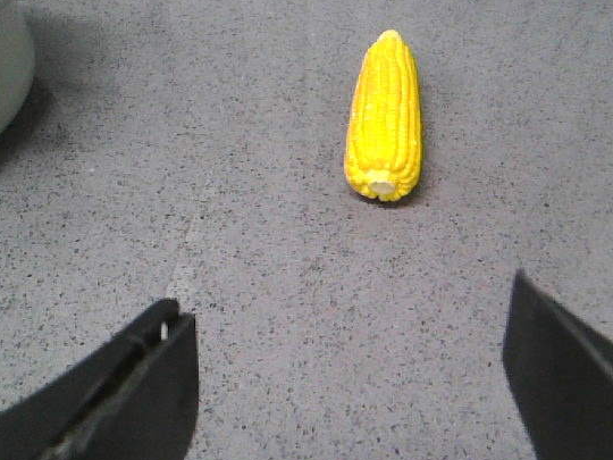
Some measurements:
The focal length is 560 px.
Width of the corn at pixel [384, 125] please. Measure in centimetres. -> 4.8 cm
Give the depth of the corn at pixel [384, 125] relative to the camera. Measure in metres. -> 0.370 m
